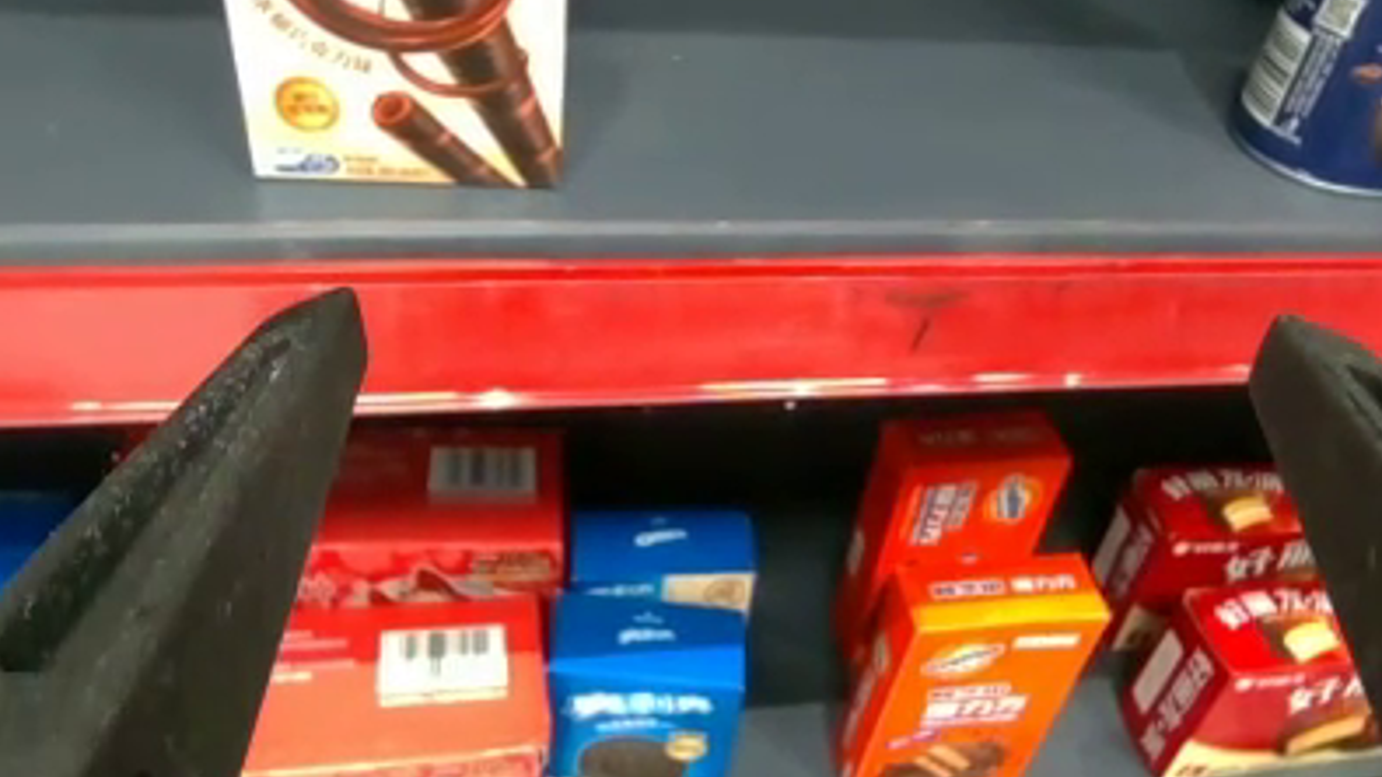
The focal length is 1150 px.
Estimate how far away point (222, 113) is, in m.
0.335
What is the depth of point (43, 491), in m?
0.595
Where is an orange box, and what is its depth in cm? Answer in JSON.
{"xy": [984, 635], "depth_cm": 56.1}
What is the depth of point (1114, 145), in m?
0.388
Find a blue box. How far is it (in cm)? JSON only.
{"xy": [652, 656], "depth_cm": 55.6}
